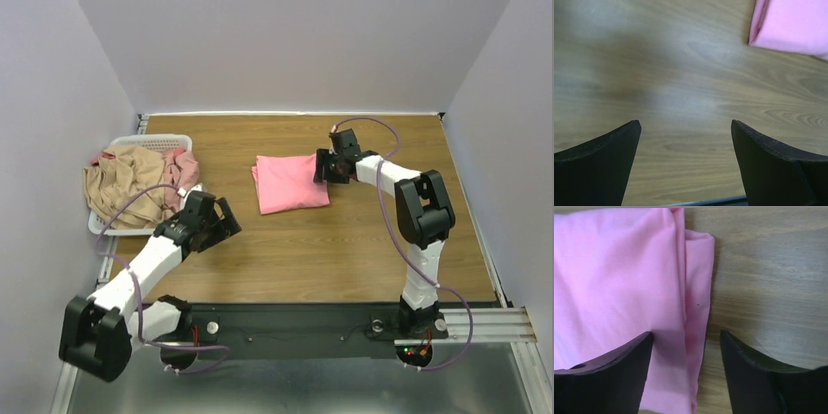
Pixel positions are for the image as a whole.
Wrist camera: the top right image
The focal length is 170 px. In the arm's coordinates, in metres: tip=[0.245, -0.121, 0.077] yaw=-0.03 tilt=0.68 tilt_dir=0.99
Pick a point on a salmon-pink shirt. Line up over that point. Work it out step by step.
Salmon-pink shirt: at (794, 25)
Going straight down, the gripper lands at: (666, 103)
Gap right in the picture: about 0.169 m
Gap up in the picture: about 0.091 m
Picture right, in the arm's axes = (cos(yaw), sin(yaw)) = (cos(-0.03), sin(-0.03)) = (1.000, -0.030)
Picture up, in the arm's axes = (-sin(yaw), cos(yaw)) = (0.030, 1.000)
Move = gap right * picture right + gap up * picture up = 0.169 * (1.000, -0.030) + 0.091 * (0.030, 1.000) = (0.172, 0.086) m
Target = tip + move = (0.245, -0.121) + (0.172, 0.086) = (0.417, -0.035) m
Distance to move = sqrt(0.172^2 + 0.086^2) = 0.192 m
Lined up to begin with (within 0.02 m)? 0.192 >= 0.02, so no
